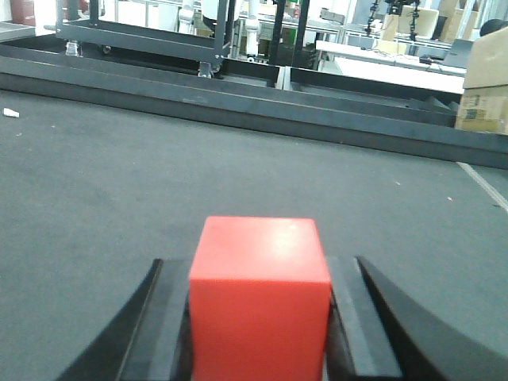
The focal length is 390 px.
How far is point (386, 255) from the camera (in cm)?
56.9
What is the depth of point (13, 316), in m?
0.384
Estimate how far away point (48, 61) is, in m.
1.168
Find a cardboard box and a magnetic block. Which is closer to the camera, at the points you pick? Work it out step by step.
Cardboard box: pixel (486, 91), depth ≈ 99.3 cm
Magnetic block: pixel (260, 294), depth ≈ 9.2 cm
Depths: 9.2 < 99.3
Closer: magnetic block
